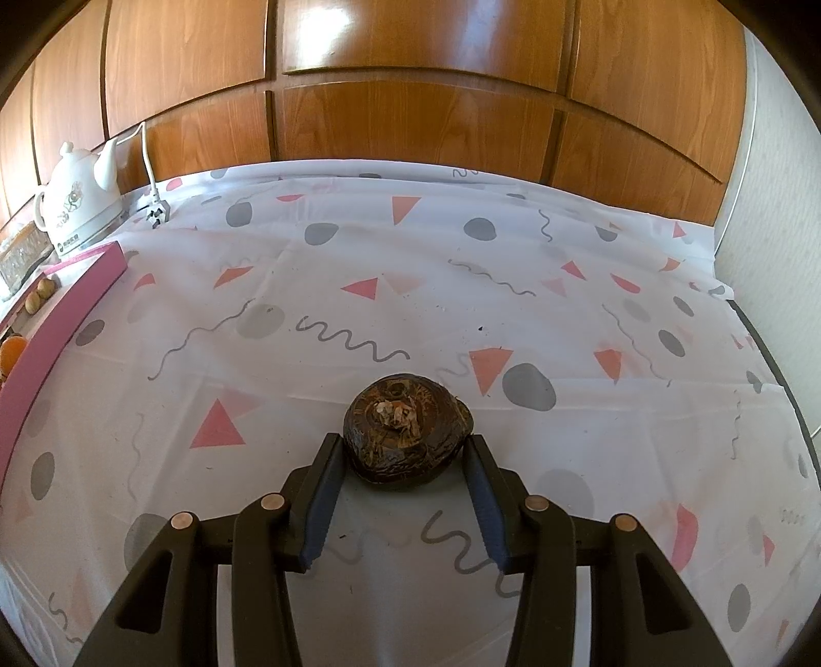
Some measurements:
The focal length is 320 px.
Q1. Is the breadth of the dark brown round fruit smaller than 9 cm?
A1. Yes

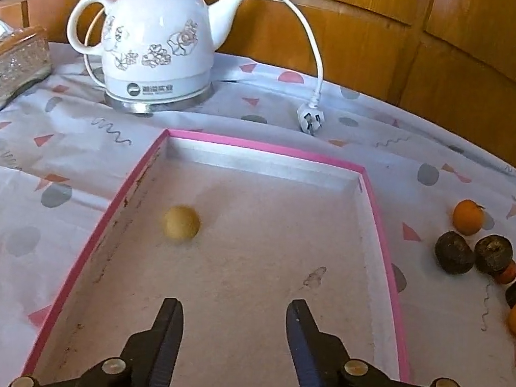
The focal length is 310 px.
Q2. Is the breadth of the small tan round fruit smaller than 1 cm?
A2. No

